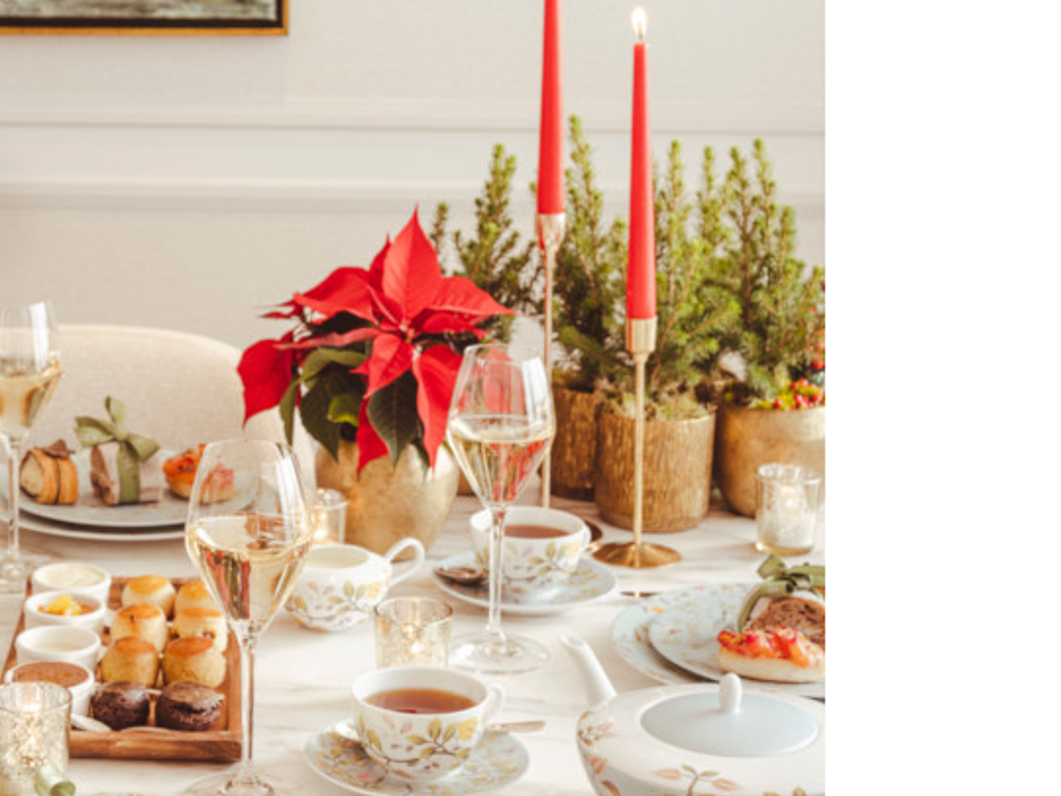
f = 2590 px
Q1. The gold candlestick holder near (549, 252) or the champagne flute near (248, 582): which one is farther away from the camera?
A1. gold candlestick holder

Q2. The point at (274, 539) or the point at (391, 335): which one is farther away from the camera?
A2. point at (391, 335)

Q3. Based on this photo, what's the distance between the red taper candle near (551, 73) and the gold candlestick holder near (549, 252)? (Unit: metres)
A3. 0.14

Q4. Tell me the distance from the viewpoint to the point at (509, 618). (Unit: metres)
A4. 1.95

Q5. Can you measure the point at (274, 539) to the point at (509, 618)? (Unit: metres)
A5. 0.39

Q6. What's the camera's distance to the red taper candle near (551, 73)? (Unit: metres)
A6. 2.07

